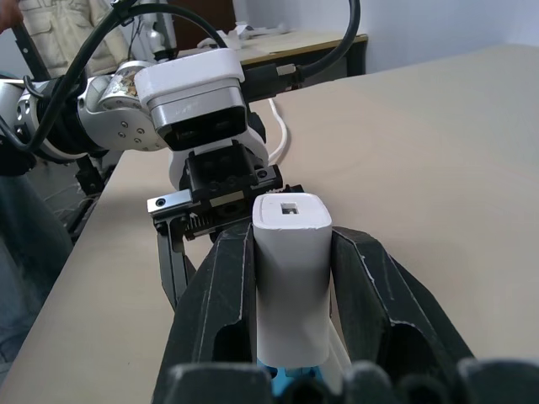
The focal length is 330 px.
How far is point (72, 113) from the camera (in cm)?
24.6
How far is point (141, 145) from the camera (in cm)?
25.8
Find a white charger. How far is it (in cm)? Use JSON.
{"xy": [292, 268], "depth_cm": 8.8}
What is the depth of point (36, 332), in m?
0.205
